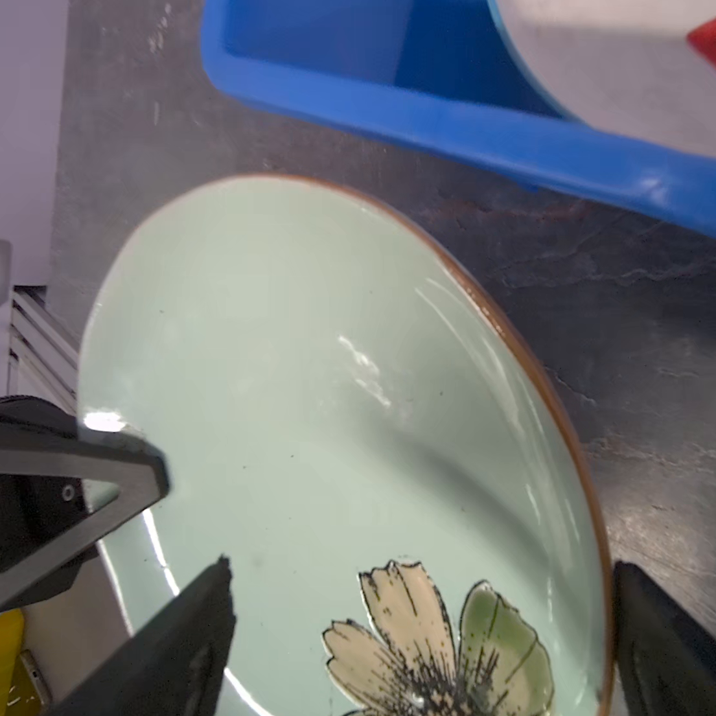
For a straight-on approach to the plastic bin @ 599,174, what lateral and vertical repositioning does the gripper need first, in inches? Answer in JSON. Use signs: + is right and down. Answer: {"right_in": 1.6, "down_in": -3.0}
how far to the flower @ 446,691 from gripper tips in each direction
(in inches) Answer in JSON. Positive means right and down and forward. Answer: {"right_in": 0.3, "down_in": 1.7, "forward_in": 0.1}
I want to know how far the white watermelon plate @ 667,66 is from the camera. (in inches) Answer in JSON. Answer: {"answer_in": 5.6}
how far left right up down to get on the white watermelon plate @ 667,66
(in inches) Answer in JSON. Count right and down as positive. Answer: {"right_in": 3.2, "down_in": -3.9}
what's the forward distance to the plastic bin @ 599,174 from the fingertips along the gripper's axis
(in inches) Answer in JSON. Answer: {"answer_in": 1.4}
